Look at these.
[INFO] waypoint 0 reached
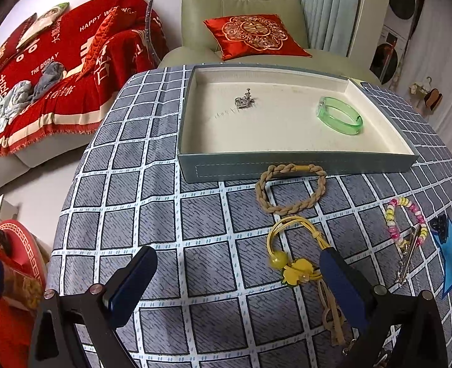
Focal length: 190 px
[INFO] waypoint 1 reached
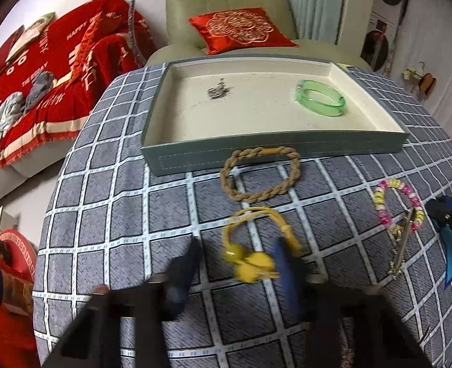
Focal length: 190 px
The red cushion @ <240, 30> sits 663 millimeters from the camera.
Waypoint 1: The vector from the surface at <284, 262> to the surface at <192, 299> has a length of 63 millimeters.
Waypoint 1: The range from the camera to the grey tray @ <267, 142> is 145 millimeters.
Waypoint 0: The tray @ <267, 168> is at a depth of 160 millimeters.
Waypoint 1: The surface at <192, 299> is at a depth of 107 millimeters.
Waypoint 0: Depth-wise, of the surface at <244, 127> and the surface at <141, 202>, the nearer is the surface at <141, 202>.
